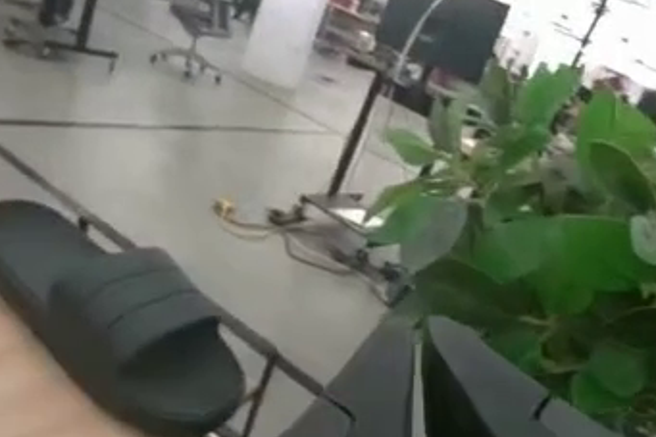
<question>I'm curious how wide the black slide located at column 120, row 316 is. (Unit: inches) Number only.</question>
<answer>3.6</answer>
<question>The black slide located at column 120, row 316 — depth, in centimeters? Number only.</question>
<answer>35.6</answer>
